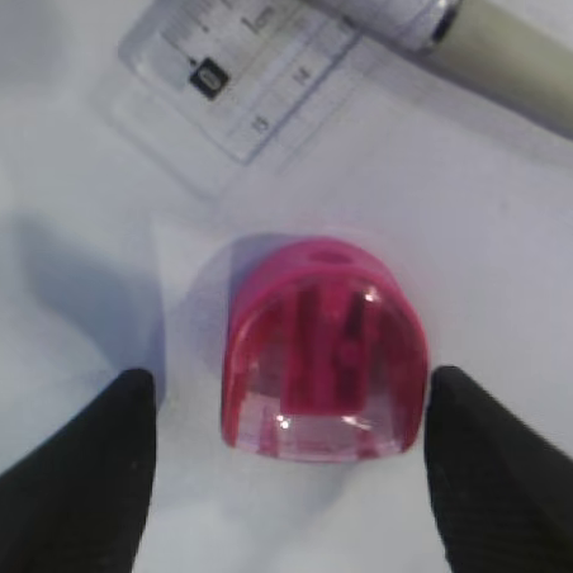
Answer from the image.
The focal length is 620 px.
Determine the lateral and vertical displacement of the end effector required to align it with the pen in the tool frame. Roughly is fine. Say it as you would aloud. Three centimetres to the right / seven centimetres up
The pink pencil sharpener - up or down from the gripper's centerline in the wrist image? Up
depth from camera for the pink pencil sharpener
Roughly is fine. Say it as you would aloud. Eleven centimetres
